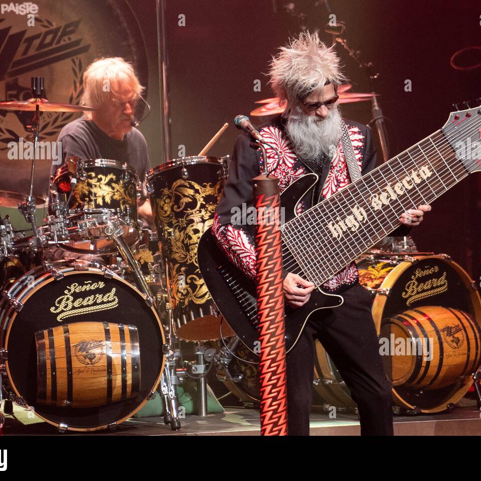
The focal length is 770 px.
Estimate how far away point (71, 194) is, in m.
5.375
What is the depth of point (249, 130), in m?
2.926
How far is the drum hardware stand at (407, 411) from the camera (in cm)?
559.8
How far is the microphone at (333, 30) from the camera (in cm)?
687.5
